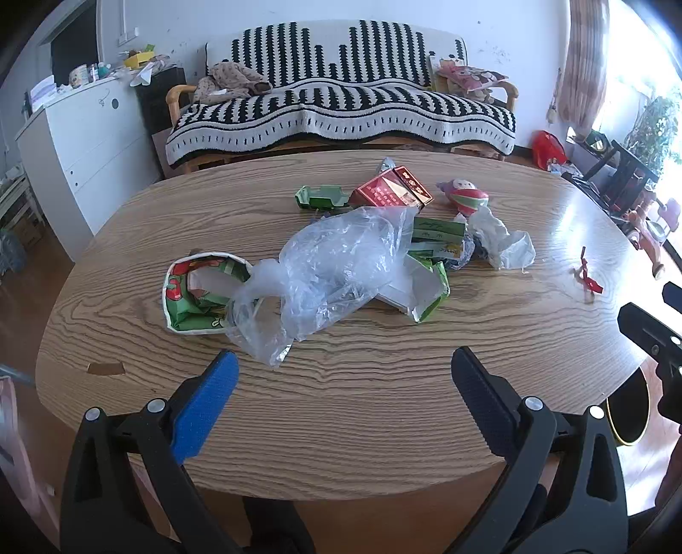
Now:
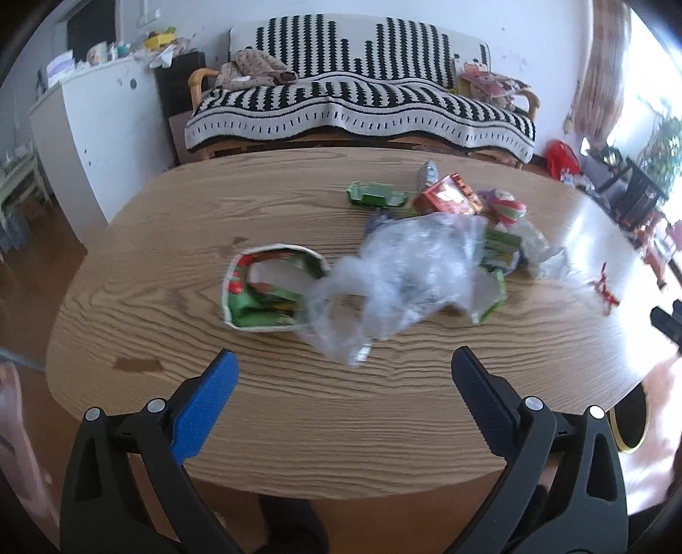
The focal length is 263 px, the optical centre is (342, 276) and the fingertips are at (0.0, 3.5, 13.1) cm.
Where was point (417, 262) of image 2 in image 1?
[333, 260]
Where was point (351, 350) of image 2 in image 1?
[274, 351]
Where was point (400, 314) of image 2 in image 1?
[314, 313]
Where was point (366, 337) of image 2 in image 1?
[289, 338]
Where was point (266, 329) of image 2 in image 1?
[201, 332]
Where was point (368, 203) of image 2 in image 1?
[316, 205]
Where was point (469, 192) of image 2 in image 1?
[416, 184]
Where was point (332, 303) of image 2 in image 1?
[259, 305]
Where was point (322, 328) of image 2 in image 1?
[250, 330]
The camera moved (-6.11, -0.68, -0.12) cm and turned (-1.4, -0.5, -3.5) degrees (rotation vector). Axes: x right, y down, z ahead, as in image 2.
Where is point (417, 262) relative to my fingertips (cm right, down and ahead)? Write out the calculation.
Same point in image 1: (333, 260)
Lens distortion: small
Without the rotation = (333, 260) rotated by (1.4, 0.5, 3.5) degrees = (336, 253)
Parallax in x = 336 − 417 = -81 px
Pixels from centre = 336 − 342 = -6 px
Depth = (focal length × move right − pixels from centre × move ahead) ÷ parallax = (263 × (-6.11) − (-6) × (-0.12)) ÷ (-81) = (-1606.93 − 0.72) ÷ (-81) = -1607.65 ÷ (-81) = 19.8 cm
Right of the camera ≈ 5.9 cm
Down from the camera ≈ -1.0 cm
Offset = (right, down, depth) − fingertips = (5.9, -1.0, 19.8) − (0.0, 3.5, 13.1) = (5.9, -4.5, 6.7) cm
Would the fingertips close on that exact spot? no
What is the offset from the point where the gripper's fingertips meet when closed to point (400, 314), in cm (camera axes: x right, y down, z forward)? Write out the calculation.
Same point in image 1: (314, 313)
Lens distortion: small
Without the rotation = (314, 313) rotated by (1.4, 0.5, 3.5) degrees = (314, 305)
Parallax in x = 314 − 400 = -86 px
Pixels from centre = 314 − 342 = -28 px
Depth = (focal length × move right − pixels from centre × move ahead) ÷ parallax = (263 × (-6.11) − (-28) × (-0.12)) ÷ (-86) = (-1606.93 − 3.36) ÷ (-86) = -1610.29 ÷ (-86) = 18.7 cm
Right of the camera = (x − centre x) × depth ÷ focal length = (400 − 342) × 18.7 ÷ 263 = 4.1 cm
Down from the camera = (y − centre y) × depth ÷ focal length = (314 − 276) × 18.7 ÷ 263 = 2.7 cm
Offset = (right, down, depth) − fingertips = (4.1, 2.7, 18.7) − (0.0, 3.5, 13.1) = (4.1, -0.8, 5.6) cm
Would the fingertips close on that exact spot? no
